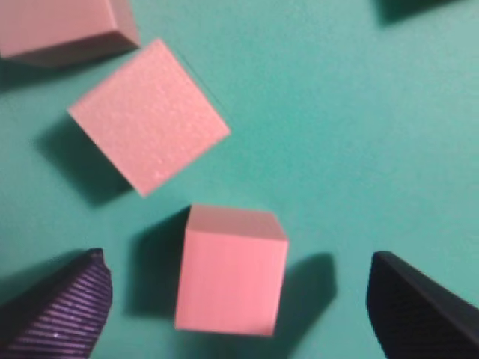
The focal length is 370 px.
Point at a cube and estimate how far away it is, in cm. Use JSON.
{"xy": [235, 250], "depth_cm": 10.4}
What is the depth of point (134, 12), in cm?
11.9
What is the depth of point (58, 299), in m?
0.087
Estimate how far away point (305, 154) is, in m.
0.130
